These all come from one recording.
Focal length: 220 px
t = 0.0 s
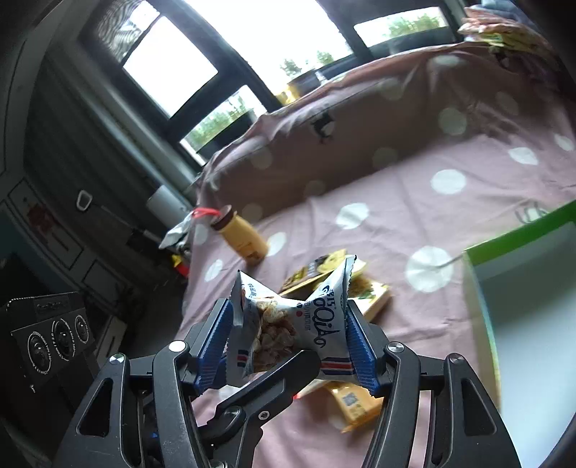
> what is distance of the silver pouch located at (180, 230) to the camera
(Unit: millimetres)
807 millimetres
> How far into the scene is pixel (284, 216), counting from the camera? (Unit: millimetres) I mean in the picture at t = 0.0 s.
558 millimetres
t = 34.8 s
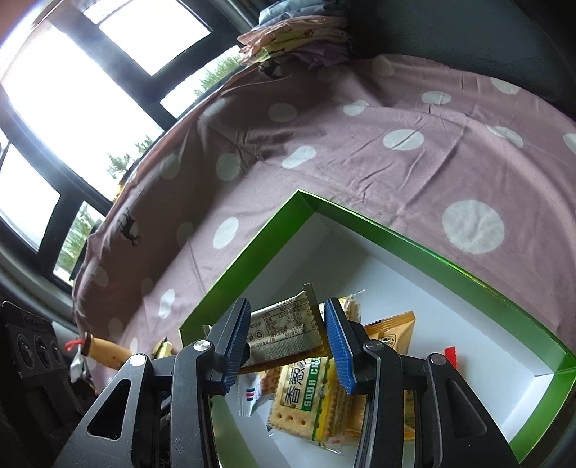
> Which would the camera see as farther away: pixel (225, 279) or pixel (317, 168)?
pixel (317, 168)
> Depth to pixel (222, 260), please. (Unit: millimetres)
360 millimetres
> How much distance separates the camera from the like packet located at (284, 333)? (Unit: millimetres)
117 millimetres
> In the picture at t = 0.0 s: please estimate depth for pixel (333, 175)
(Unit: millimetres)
534 millimetres
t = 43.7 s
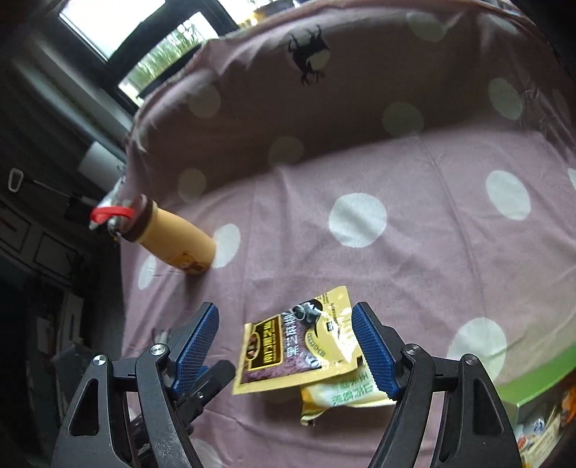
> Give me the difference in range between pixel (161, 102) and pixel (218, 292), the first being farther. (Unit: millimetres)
63 millimetres
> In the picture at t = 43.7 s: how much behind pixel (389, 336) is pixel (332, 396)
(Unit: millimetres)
53 millimetres
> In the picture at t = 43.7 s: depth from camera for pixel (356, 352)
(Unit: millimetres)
148 millimetres
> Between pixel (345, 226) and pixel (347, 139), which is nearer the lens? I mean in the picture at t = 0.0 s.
pixel (345, 226)
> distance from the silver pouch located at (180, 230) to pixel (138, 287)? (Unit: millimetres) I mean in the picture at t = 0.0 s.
1759 millimetres
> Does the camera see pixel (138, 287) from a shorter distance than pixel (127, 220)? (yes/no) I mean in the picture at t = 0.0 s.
no
